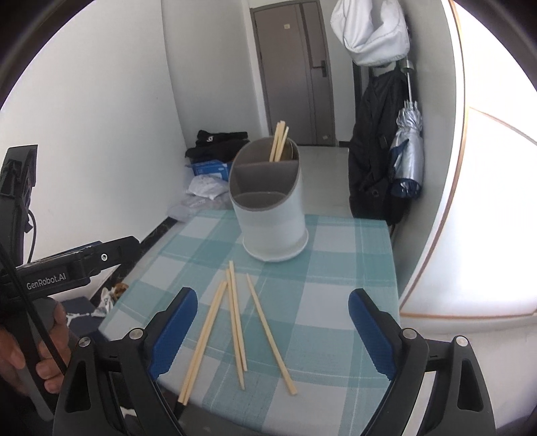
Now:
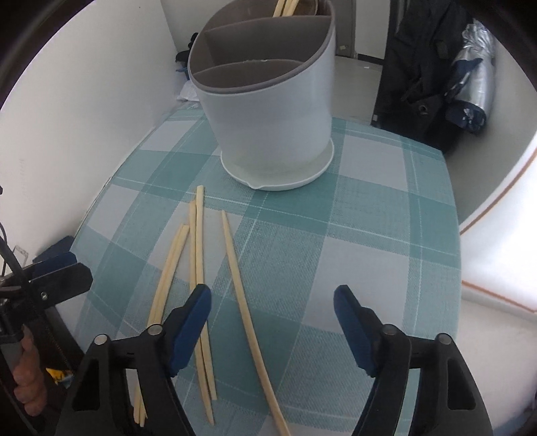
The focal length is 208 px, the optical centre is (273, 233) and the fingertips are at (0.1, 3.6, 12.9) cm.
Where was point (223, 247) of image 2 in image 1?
[249, 291]
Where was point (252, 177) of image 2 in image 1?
[263, 255]
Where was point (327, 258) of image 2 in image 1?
[307, 292]
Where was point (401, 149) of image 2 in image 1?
[354, 228]
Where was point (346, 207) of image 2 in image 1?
[317, 266]
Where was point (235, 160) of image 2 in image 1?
[253, 246]
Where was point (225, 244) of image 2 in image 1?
[250, 290]
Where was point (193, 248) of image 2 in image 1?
[231, 293]
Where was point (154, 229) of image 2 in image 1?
[202, 284]
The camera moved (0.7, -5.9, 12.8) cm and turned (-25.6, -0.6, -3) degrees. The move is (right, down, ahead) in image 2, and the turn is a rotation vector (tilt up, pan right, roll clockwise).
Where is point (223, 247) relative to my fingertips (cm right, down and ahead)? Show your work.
Match in image 1: (249, 291)
Lens distortion: too large to triangulate
Depth ≈ 15.8 cm
Right of the camera = (x − centre x) × depth / focal length = (223 − 273) × 15.8 / 208 = -3.8 cm
Down from the camera = (y − centre y) × depth / focal length = (247 − 233) × 15.8 / 208 = 1.1 cm
From the fingertips = (right, down, depth) − fingertips = (-3.8, 1.1, 15.8) − (0.1, 3.6, 12.9) = (-3.9, -2.5, 2.9) cm
Between the fingers? no
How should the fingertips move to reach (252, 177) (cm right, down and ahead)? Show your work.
Match in image 1: (263, 255)
Lens distortion: small
With the camera's turn undone = (263, 255) rotated by (25.6, 0.6, 3) degrees = (266, 159)
Parallax in y = 159 − 177 = -18 px
Pixels from centre = 159 − 233 = -74 px
Depth = (focal length × move down − pixels from centre × move ahead) / parallax = (208 × (-5.9) − (-74) × 12.8) / (-18) = (-1227.2 − (-947.2)) / (-18) = -280 / (-18) = 15.6 cm
Right of the camera = (x − centre x) × depth / focal length = (252 − 273) × 15.6 / 208 = -1.6 cm
Down from the camera = (y − centre y) × depth / focal length = (177 − 233) × 15.6 / 208 = -4.2 cm
From the fingertips = (right, down, depth) − fingertips = (-1.6, -4.2, 15.6) − (0.1, 3.6, 12.9) = (-1.7, -7.8, 2.7) cm
Between the fingers? no
